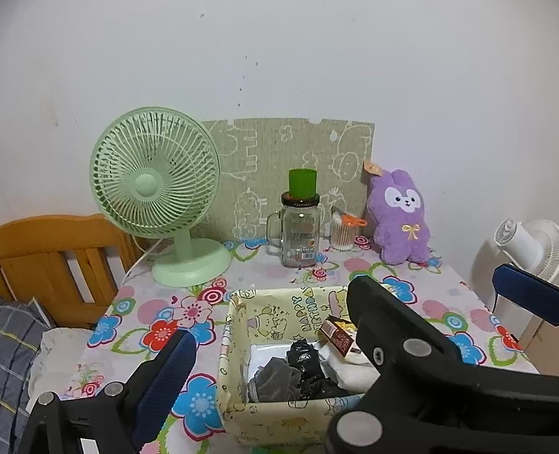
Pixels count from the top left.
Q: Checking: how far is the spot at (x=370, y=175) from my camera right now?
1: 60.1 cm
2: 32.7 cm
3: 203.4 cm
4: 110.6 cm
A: 1
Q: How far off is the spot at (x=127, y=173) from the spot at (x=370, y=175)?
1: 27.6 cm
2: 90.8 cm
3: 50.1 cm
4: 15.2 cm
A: 3
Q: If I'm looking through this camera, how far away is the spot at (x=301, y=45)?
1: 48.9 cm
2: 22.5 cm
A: 1
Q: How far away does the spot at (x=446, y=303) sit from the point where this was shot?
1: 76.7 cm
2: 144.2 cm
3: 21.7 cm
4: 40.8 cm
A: 4
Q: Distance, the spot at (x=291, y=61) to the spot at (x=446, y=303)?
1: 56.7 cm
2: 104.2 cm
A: 1
